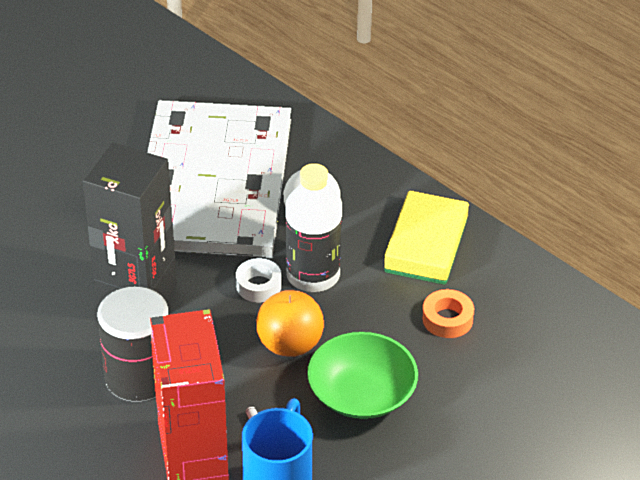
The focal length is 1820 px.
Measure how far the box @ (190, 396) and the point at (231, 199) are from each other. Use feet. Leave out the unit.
1.4
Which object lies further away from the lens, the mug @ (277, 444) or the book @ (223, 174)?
book
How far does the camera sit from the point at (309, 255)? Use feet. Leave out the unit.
6.7
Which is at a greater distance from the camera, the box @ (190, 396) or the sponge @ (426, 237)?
sponge
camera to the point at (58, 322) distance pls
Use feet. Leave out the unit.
6.7
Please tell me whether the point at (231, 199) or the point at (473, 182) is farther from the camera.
point at (473, 182)
